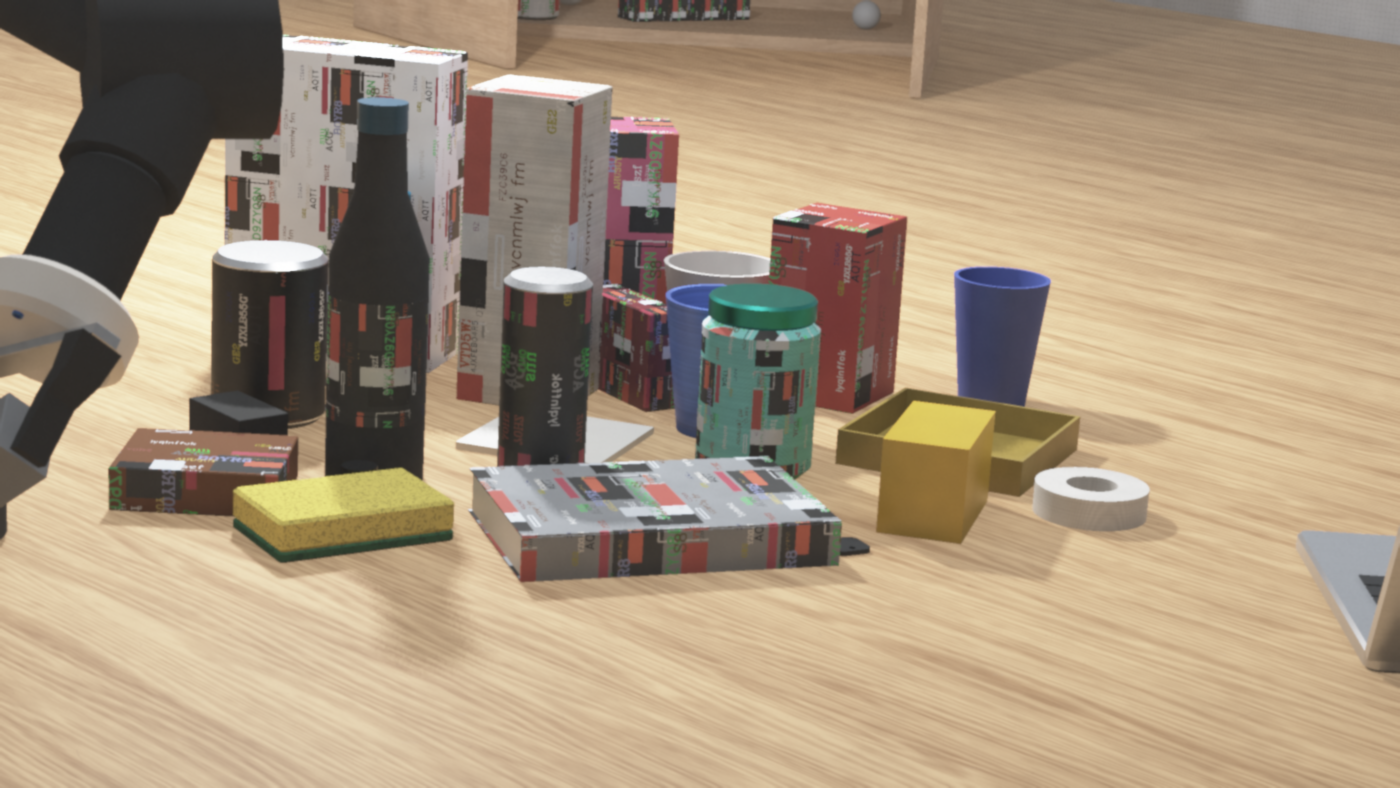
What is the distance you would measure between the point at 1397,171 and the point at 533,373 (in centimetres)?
160.9

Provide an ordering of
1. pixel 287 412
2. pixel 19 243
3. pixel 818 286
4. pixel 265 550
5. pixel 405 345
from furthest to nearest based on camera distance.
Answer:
pixel 19 243, pixel 818 286, pixel 287 412, pixel 405 345, pixel 265 550

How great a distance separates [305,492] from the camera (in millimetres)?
1507

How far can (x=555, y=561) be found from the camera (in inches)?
57.32

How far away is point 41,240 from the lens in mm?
1138

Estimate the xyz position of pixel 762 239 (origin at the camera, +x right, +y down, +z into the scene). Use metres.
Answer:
(0.056, -0.138, 2.370)

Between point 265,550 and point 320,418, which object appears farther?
point 320,418

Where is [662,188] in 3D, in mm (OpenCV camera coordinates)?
(-27, -146, 1893)

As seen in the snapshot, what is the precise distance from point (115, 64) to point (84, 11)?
53 millimetres

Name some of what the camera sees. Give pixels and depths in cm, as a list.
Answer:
- book (651,518): 148.9 cm
- can (271,325): 168.6 cm

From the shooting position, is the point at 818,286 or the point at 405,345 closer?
the point at 405,345

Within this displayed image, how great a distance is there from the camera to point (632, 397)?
1.81 m

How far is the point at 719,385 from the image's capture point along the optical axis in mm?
1639

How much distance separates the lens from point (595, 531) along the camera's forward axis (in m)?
1.46

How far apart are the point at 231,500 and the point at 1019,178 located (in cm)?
137.6

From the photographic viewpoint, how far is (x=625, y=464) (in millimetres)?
1587

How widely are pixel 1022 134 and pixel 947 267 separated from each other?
74.7 centimetres

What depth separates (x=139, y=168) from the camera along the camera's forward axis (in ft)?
3.81
